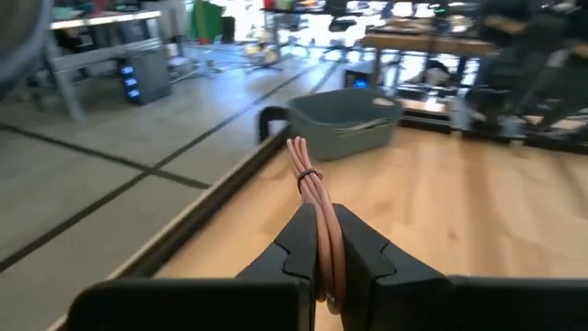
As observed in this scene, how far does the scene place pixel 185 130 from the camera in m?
2.706

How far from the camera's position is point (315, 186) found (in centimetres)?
11.4

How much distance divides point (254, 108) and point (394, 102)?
2.662 m

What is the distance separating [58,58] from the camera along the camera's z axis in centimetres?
277.3

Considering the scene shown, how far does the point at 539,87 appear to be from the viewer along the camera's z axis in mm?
256

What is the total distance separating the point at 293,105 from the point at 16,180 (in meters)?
2.434

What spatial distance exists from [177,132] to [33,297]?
1.625 m

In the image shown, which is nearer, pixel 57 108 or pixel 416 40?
pixel 416 40

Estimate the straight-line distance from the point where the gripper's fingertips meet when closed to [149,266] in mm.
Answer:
294

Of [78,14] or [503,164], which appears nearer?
[503,164]

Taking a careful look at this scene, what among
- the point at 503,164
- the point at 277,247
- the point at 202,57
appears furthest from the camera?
the point at 202,57

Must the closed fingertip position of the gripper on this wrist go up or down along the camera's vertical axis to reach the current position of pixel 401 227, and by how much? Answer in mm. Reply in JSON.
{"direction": "down", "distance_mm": 59}

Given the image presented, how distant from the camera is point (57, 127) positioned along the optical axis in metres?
2.804

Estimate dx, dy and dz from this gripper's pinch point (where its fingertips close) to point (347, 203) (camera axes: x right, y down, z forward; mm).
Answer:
(66, 32, 328)

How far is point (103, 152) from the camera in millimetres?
2378

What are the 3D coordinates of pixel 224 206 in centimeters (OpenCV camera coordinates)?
(-10.3, 5.5, 43.2)

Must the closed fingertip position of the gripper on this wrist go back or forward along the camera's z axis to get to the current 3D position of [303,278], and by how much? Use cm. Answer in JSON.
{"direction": "back", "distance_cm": 5.2}

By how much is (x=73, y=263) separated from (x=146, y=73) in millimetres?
2356

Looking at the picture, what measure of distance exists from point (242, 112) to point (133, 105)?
4.134 ft

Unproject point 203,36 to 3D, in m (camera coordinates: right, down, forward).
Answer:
(-1.318, -1.883, 4.218)

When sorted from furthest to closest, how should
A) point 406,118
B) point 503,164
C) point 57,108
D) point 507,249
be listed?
point 57,108 > point 406,118 > point 503,164 > point 507,249

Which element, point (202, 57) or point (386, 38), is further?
point (202, 57)

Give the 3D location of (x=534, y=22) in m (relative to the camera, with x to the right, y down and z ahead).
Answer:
(0.208, -0.128, 0.257)

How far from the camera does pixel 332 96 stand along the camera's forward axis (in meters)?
0.632

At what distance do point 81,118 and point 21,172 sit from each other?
100.2 cm

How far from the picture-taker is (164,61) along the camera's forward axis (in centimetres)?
333.1

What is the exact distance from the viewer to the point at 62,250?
1.514 m
